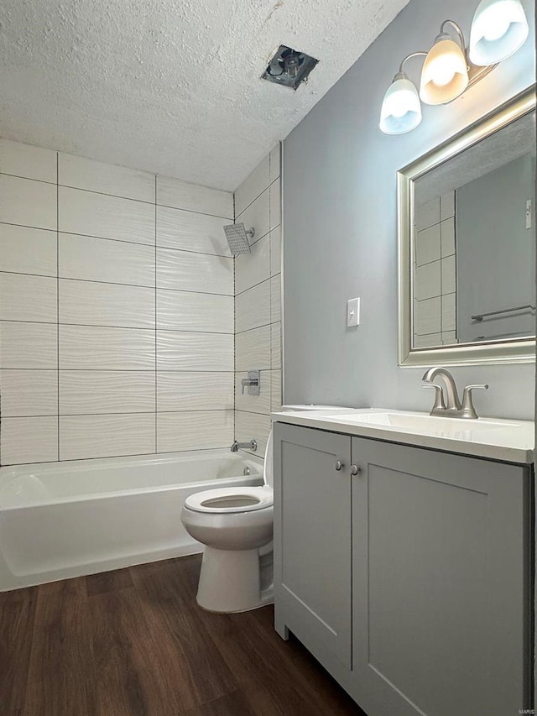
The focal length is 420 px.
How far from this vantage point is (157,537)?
2.19 metres

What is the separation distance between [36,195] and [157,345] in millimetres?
1155

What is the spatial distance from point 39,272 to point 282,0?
192 cm

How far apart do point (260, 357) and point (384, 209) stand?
1.30 m

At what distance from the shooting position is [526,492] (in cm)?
69

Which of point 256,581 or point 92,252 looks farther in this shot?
point 92,252

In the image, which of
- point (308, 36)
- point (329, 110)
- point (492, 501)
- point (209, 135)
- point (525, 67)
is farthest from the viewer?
point (209, 135)

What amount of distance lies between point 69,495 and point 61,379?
2.28 ft

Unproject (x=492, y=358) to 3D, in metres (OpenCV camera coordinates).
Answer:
(0.66, 0.00, 1.23)

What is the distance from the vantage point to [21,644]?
1.49 metres

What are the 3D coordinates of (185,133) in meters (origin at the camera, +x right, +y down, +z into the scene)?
(-0.47, -1.28, 2.38)

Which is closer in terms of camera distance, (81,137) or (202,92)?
(202,92)

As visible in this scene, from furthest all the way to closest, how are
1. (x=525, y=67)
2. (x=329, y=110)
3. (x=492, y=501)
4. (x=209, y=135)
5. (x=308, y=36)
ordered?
(x=209, y=135)
(x=329, y=110)
(x=308, y=36)
(x=525, y=67)
(x=492, y=501)

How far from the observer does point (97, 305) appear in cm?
268

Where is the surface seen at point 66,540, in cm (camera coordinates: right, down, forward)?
(-97, 87, 201)

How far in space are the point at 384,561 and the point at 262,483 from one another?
1.44m

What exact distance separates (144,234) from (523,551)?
2.73m

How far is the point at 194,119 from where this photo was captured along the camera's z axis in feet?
7.38

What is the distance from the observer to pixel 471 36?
3.86 feet

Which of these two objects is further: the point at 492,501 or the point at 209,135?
the point at 209,135

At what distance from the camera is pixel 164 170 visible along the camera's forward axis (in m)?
2.81

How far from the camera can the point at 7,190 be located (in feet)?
8.10

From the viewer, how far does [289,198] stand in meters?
2.37
